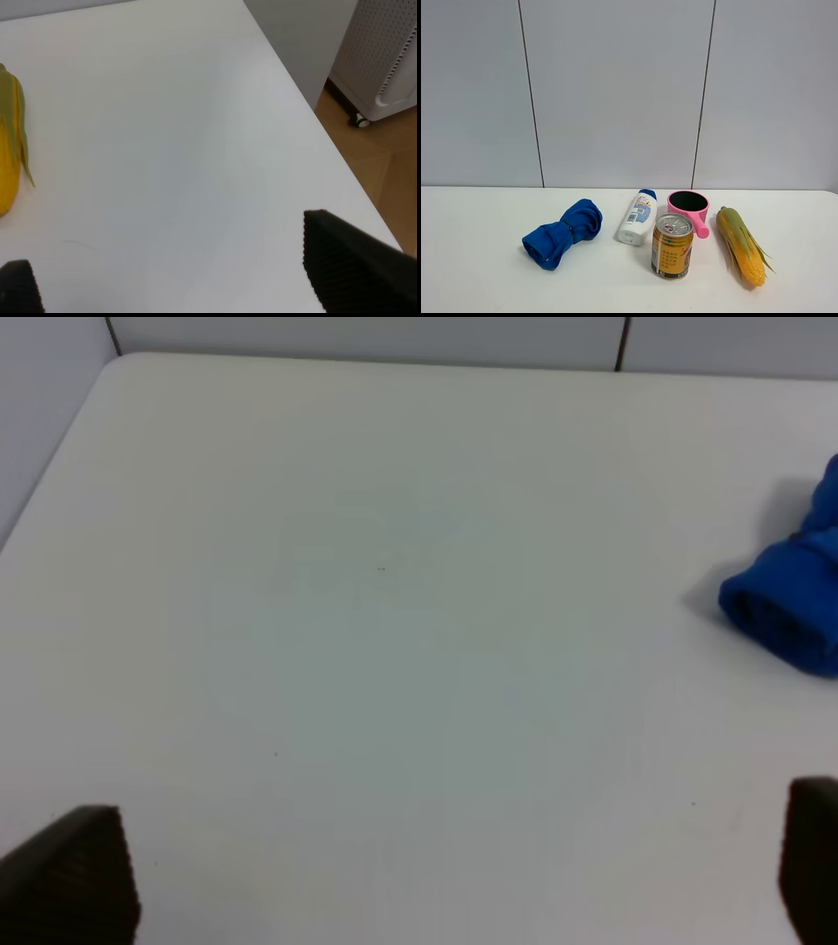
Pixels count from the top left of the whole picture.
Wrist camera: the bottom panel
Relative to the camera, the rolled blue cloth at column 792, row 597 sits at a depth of 426mm.
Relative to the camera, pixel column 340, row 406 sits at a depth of 607mm.
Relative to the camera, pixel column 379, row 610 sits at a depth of 477mm.
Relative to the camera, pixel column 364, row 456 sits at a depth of 569mm.
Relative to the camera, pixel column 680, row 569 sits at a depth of 507mm.
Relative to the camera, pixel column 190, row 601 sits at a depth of 476mm.
